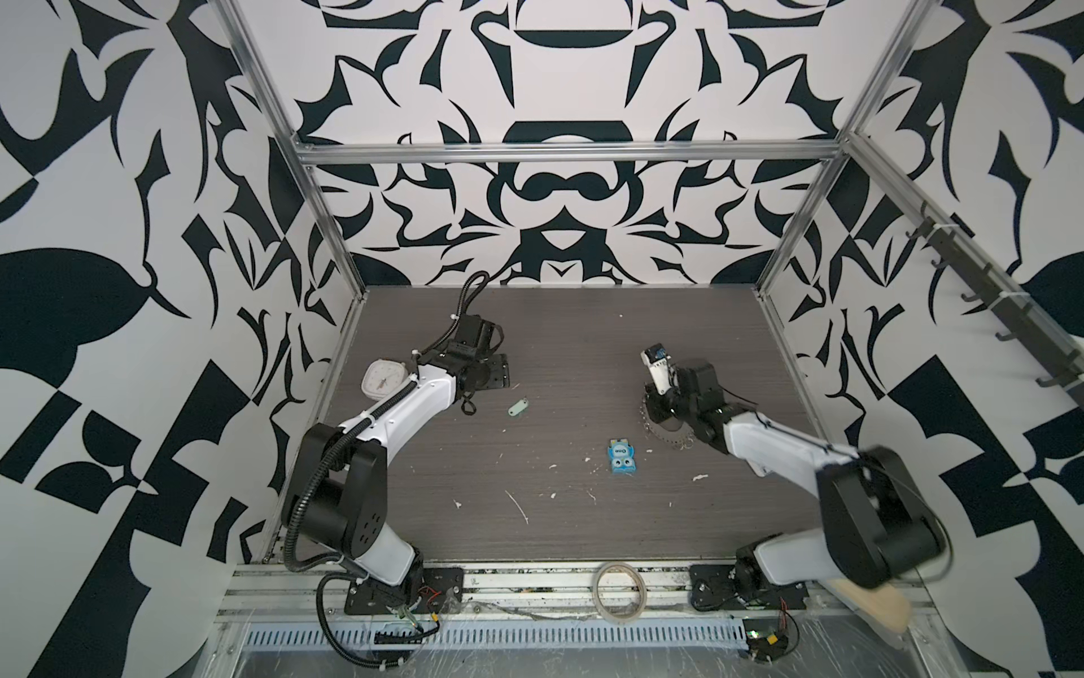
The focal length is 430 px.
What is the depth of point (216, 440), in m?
0.747
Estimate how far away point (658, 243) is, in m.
1.177
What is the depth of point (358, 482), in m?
0.443
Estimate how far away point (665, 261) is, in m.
1.226
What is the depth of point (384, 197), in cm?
104.9
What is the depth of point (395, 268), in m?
1.223
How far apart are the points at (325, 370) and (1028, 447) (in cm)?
133.9
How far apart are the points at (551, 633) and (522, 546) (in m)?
0.145
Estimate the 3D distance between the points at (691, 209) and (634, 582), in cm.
85.1
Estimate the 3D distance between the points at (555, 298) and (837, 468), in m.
0.856
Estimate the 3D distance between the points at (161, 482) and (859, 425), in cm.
125.5
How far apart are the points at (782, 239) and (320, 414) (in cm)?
126.1
